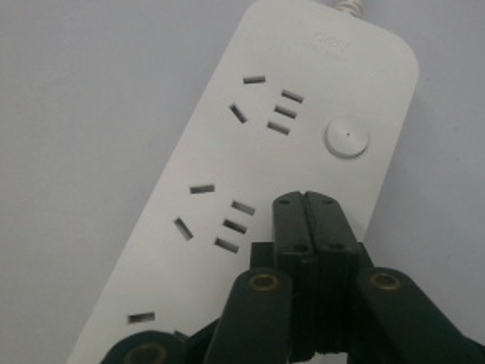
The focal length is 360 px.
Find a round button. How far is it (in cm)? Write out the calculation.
Position in the image: (347, 134)
Edge pixels: (325, 137), (369, 137)
Span in pixels = 369 - 325 = 44 px
Physical span ≈ 1.4 cm
Distance from the camera = focal length × physical span / span in pixels = 360 × 1.4 / 44 = 11.5 cm
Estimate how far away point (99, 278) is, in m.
0.136
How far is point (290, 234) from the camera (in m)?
0.078
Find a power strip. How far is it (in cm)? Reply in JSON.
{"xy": [294, 127], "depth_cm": 12.0}
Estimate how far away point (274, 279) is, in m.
0.071
